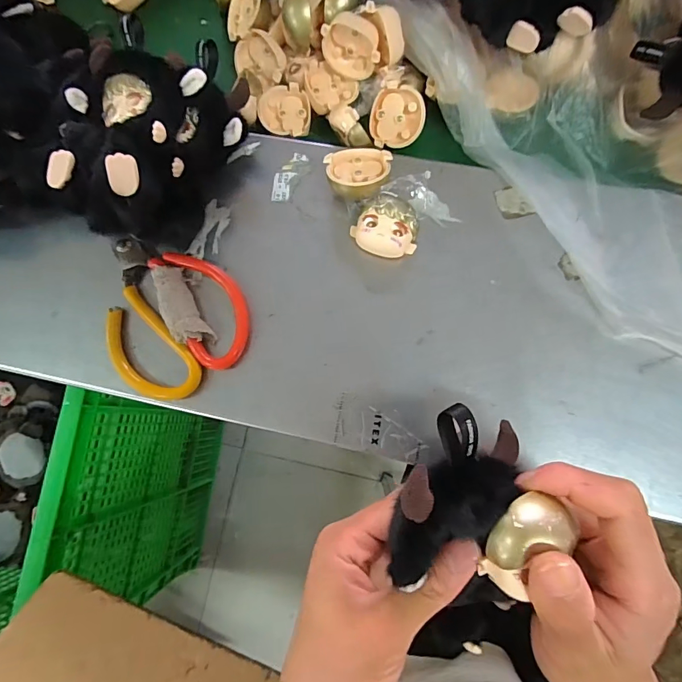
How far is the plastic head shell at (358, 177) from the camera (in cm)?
32.8
